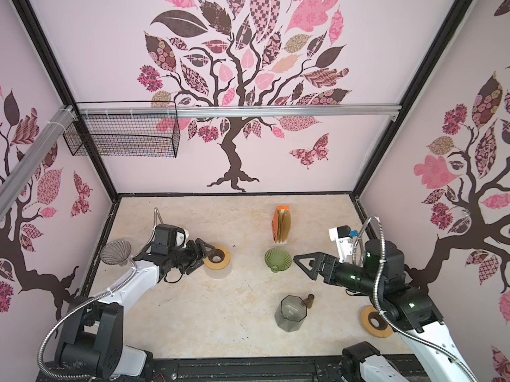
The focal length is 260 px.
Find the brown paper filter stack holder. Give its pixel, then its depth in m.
(281, 217), 1.045 m
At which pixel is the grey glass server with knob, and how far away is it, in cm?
(291, 312), 92.0 cm
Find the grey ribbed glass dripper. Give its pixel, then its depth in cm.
(114, 253), 96.8 cm
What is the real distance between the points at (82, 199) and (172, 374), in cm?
71.8
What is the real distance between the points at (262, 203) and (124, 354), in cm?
84.4
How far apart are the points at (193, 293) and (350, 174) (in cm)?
92.8
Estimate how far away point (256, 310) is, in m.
0.881
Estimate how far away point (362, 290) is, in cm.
56.2
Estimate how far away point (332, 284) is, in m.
0.599
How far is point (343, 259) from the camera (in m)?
0.604
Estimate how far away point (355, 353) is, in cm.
66.6
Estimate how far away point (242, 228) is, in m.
1.120
